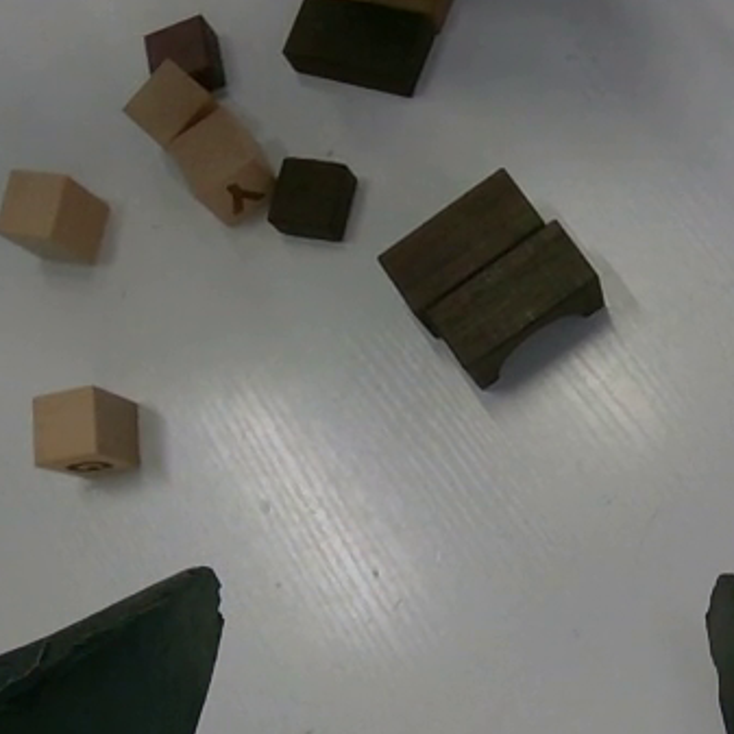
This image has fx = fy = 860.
To reach the dark brown block at (186, 42), the hand has to go left.
The along-axis distance from the fingertips to the tan block at (86, 425) works out to 6 inches.
The tan block at (86, 425) lies to the gripper's left.
